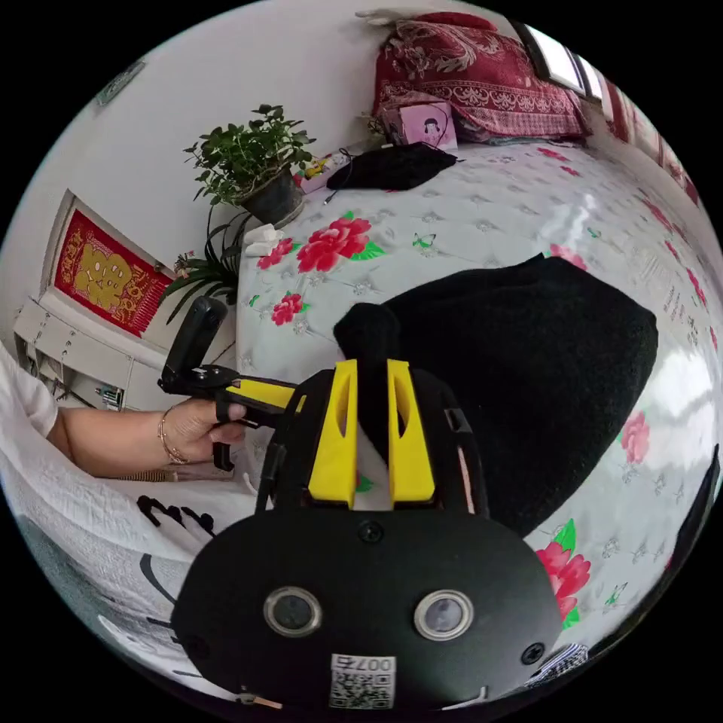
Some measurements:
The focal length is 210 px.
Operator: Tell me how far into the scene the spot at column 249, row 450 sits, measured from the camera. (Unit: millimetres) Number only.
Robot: 372
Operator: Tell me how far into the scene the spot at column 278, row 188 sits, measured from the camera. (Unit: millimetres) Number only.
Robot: 557
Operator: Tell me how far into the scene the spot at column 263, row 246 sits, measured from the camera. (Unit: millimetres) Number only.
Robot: 633
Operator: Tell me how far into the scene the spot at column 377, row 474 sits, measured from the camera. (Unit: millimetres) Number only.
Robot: 260
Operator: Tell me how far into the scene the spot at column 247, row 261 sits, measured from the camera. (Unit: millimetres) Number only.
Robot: 680
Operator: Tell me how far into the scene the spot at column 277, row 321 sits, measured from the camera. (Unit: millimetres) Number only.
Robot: 485
